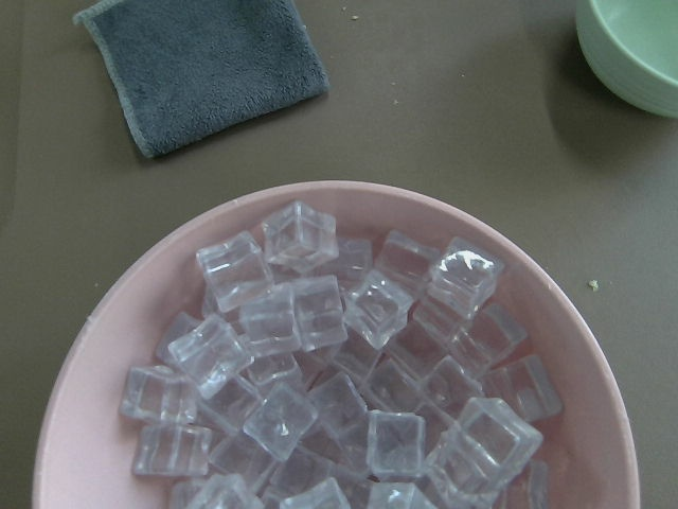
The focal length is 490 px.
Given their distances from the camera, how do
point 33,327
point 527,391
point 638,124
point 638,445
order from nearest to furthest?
point 527,391 < point 638,445 < point 33,327 < point 638,124

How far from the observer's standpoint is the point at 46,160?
0.305m

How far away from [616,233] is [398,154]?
0.133 meters

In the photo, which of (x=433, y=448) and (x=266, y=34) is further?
(x=266, y=34)

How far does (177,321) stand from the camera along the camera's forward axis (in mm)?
207

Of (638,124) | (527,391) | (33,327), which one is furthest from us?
(638,124)

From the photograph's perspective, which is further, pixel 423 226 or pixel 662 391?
pixel 662 391

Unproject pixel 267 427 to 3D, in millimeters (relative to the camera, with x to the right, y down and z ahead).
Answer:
(-31, 75, 211)

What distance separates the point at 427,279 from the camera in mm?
199

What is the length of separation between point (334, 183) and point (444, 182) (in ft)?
0.377

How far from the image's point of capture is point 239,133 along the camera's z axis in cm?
30.6

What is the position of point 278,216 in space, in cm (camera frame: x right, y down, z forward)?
(-2.5, -1.5, 19.8)

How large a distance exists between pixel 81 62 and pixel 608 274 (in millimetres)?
354

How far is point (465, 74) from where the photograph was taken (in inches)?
12.28

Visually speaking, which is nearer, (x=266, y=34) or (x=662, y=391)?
(x=662, y=391)

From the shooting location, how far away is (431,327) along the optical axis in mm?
202

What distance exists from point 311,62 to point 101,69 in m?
0.141

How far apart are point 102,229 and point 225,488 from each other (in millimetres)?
171

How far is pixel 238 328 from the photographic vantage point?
20.9cm

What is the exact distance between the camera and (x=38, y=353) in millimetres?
273

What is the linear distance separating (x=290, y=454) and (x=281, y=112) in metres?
0.201

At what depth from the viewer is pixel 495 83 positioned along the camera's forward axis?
1.014ft

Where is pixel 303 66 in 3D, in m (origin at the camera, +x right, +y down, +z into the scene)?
(-0.023, -0.114, 0.300)
